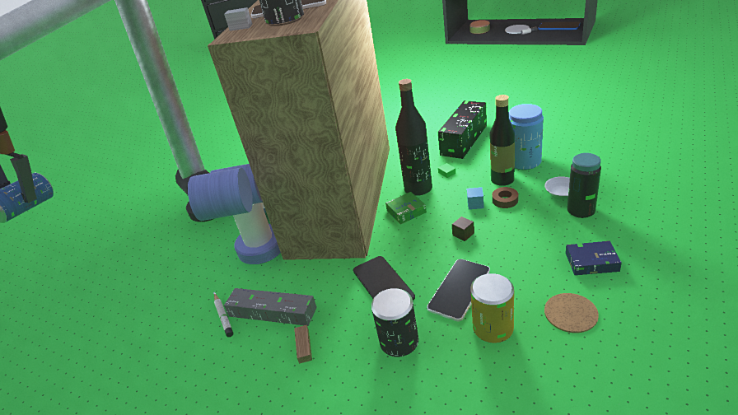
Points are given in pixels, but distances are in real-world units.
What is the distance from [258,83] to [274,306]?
441 millimetres

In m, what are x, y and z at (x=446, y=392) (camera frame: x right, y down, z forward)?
(0.130, 0.312, 0.851)

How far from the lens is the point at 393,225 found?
1234 millimetres

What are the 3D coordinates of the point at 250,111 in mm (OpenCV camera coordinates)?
(-226, -183, 962)

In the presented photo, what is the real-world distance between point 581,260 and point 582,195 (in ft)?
0.555

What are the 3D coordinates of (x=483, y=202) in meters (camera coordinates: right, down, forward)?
(0.276, -0.013, 1.219)

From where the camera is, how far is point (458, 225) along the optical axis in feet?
3.737

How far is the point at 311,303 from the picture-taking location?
1.029 meters

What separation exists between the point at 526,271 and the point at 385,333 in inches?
13.70

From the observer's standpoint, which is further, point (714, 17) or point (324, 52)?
point (714, 17)

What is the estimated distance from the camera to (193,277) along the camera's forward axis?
3.933ft

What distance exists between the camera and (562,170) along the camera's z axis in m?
1.301

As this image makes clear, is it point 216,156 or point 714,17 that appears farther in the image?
point 714,17

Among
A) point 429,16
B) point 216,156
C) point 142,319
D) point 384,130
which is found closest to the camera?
point 142,319

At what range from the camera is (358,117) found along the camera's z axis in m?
1.133

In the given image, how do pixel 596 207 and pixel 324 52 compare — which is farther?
pixel 596 207

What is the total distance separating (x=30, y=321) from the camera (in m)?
1.166

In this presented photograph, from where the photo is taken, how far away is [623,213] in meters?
1.134

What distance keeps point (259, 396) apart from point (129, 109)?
1679 millimetres

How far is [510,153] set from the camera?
4.061 ft

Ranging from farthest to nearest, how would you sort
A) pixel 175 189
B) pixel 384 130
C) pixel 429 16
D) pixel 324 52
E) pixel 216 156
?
pixel 429 16 > pixel 216 156 > pixel 175 189 > pixel 384 130 > pixel 324 52

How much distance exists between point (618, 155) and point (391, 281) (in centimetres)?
71.6

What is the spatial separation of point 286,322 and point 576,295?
57.6cm
